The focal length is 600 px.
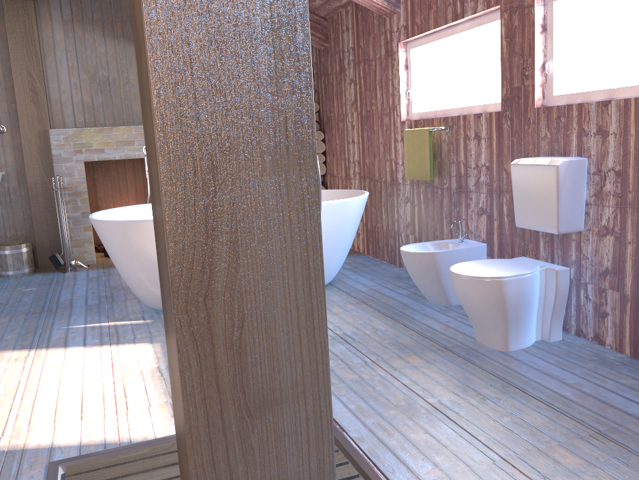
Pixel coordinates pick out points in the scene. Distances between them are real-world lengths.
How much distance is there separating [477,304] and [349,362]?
2.21 feet

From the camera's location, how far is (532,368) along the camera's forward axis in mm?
2695

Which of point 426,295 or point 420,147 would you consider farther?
point 420,147

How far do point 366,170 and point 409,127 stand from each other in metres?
0.91

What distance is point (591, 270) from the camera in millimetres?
2921

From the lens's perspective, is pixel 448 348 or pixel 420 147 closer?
pixel 448 348

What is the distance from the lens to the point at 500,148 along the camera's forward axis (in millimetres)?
3496

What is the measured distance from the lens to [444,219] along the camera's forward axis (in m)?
4.18

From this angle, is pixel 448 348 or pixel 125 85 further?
pixel 125 85

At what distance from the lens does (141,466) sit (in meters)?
2.06

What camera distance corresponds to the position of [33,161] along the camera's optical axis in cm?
570

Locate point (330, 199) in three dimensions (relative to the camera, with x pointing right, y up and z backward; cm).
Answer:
(9, 33, -491)

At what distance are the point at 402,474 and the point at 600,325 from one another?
151 centimetres

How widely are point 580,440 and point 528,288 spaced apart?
0.92 meters

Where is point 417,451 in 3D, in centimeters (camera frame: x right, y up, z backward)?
(34, -72, -206)

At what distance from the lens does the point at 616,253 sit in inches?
109

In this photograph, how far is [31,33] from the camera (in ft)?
18.2

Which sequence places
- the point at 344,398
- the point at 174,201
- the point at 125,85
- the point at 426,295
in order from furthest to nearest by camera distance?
the point at 125,85, the point at 426,295, the point at 344,398, the point at 174,201

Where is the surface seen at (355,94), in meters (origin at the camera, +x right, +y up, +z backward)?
(0.33, 1.30, -5.39)

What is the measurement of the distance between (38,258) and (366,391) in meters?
4.38

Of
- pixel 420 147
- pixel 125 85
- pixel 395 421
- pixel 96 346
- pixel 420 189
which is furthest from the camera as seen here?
pixel 125 85

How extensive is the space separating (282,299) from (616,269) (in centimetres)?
227

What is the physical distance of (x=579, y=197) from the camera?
2886 millimetres
